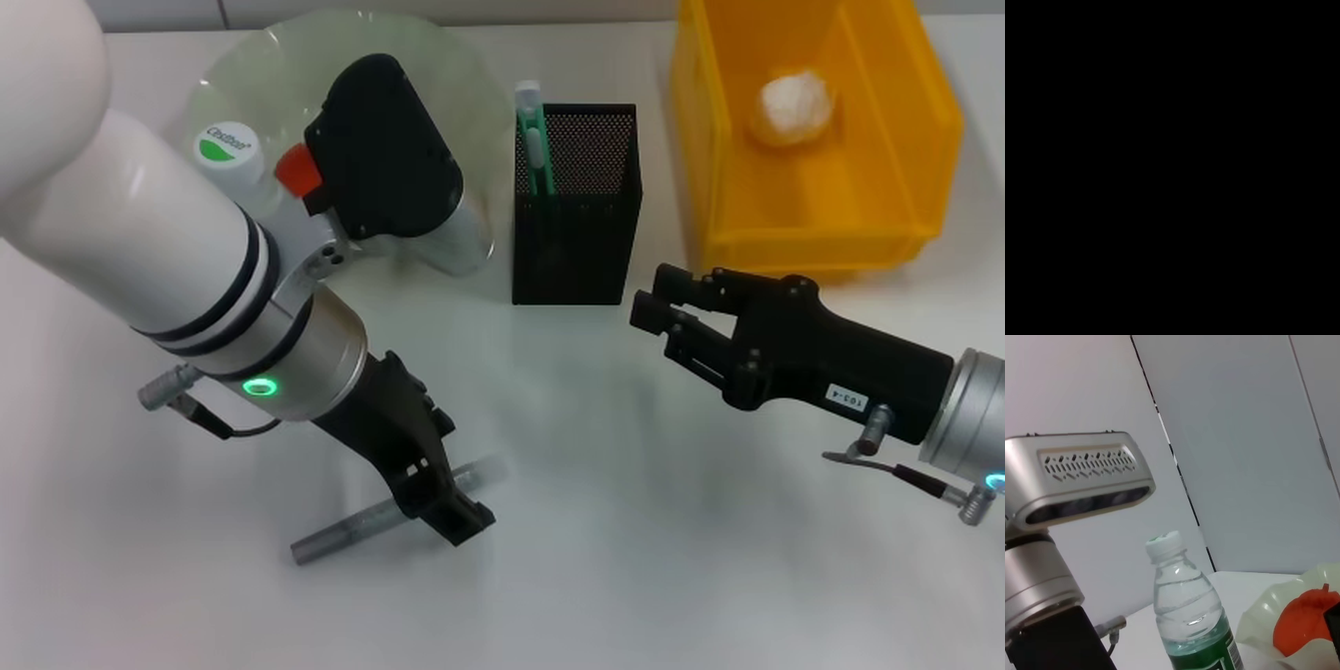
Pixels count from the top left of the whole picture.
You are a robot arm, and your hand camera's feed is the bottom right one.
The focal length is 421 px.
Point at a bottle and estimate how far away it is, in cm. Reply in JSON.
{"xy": [1193, 615], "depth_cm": 34.8}
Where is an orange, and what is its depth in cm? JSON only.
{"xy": [1304, 621], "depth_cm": 39.4}
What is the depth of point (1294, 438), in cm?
62.3
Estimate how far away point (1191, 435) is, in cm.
82.9
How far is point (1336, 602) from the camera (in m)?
0.392
